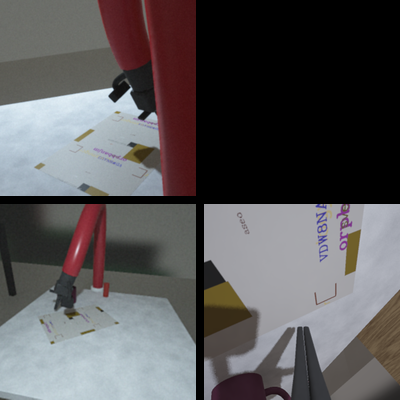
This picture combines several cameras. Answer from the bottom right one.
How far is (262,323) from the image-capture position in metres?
0.134

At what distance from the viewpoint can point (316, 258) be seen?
0.373 ft

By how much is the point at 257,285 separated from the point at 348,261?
0.289 feet

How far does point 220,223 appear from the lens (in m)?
0.073

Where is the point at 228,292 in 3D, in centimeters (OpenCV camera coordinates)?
(-5.6, -0.8, 9.9)

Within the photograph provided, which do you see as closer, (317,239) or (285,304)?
(317,239)

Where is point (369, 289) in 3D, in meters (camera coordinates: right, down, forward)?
(0.087, -0.016, 0.177)

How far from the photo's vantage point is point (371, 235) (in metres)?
0.124

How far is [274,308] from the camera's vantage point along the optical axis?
12.8 centimetres

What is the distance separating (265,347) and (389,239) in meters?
0.178

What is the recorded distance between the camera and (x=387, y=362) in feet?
3.679

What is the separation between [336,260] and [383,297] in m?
0.126

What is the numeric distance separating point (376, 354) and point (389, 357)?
10.5 centimetres

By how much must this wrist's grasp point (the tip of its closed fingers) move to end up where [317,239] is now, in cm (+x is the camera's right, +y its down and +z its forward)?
(1.1, -7.4, -2.6)

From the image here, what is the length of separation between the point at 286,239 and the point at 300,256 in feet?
0.058

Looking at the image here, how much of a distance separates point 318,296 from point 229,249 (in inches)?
3.60

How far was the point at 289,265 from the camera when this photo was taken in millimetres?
107

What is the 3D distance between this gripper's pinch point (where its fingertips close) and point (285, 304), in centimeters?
2.9

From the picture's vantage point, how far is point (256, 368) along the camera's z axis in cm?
18.2

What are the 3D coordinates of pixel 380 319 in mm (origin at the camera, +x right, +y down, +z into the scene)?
(692, 160, 1209)

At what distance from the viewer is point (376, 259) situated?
147 millimetres
